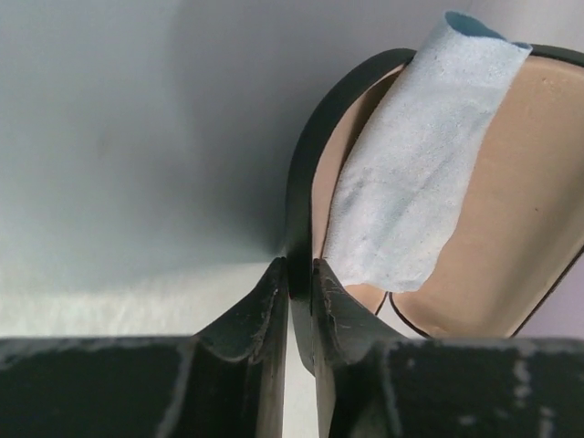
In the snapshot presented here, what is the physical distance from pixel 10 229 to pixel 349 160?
97mm

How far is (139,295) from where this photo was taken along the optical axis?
0.400 feet

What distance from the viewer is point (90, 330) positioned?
0.118m

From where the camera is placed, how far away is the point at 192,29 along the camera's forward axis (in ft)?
0.293

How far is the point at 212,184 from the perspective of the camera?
0.117 meters

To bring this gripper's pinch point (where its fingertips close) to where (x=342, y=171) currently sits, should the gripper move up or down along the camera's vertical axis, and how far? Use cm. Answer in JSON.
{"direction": "up", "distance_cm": 3.5}

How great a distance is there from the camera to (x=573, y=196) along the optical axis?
144 millimetres

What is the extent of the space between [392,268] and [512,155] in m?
0.068

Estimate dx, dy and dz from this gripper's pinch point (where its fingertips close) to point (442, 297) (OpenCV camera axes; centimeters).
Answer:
(7.5, 2.2, 5.0)

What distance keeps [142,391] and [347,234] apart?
0.426ft

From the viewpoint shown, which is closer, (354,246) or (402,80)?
(402,80)

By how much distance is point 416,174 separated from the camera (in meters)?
0.137

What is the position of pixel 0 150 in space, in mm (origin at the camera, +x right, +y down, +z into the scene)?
(-58, -14, 79)

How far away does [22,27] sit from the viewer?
0.234ft

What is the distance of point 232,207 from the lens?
0.414ft

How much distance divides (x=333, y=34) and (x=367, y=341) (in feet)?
0.287

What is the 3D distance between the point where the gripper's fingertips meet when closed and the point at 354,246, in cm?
2.8

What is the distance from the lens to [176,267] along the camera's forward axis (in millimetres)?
125

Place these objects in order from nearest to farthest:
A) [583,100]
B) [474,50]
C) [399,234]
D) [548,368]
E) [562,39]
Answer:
[548,368] → [474,50] → [583,100] → [399,234] → [562,39]

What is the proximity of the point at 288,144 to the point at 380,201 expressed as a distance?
1.73 inches

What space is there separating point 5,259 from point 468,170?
0.451 ft

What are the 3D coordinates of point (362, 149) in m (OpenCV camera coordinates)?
(0.024, -0.023, 0.129)

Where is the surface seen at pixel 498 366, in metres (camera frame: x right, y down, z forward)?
(0.017, 0.012, 0.032)

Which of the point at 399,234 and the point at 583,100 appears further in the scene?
the point at 399,234

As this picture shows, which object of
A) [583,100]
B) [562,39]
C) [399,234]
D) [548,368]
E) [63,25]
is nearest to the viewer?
[548,368]

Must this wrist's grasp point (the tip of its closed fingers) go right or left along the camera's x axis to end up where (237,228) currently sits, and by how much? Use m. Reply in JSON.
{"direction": "left", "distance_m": 0.021}

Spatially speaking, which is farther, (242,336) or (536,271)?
(536,271)
